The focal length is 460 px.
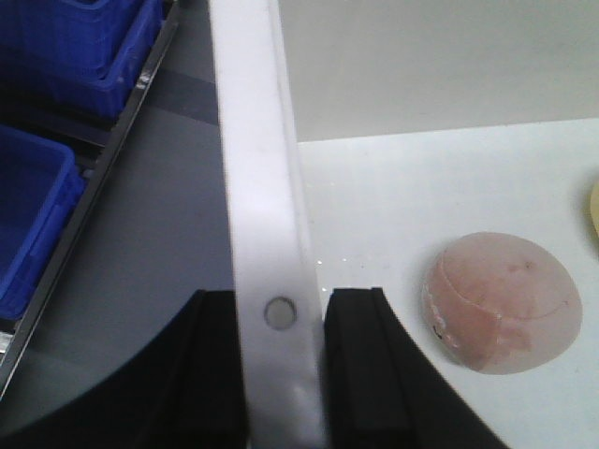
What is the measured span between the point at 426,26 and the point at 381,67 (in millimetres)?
35

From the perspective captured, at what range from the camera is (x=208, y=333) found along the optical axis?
0.089 m

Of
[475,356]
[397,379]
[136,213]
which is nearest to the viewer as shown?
[397,379]

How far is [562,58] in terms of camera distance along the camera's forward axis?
0.929 feet

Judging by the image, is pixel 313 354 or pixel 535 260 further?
pixel 535 260

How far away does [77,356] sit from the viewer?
1062mm

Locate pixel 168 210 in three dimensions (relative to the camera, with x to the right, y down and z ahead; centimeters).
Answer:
(-31.9, 1.6, 123.1)

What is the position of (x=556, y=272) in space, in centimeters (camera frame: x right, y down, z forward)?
(15.0, 3.9, 26.1)

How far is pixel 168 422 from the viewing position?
6.7cm

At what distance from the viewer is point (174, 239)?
120.6 cm

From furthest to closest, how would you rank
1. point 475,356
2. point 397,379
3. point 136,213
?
1. point 136,213
2. point 475,356
3. point 397,379

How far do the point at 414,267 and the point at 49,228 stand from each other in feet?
2.408

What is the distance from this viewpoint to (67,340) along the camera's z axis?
107.3cm

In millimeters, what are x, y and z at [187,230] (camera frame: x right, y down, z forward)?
(-268, 71, 1224)

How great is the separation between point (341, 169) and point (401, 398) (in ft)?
0.887

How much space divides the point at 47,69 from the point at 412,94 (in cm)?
84.3

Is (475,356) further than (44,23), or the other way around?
(44,23)

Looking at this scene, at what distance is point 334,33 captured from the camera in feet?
0.797

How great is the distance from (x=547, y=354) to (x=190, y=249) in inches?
40.68

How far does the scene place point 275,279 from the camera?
8.3 cm

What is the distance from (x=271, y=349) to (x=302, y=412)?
1.3cm

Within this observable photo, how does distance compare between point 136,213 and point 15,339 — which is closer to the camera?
point 15,339

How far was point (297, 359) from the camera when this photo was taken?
80 millimetres
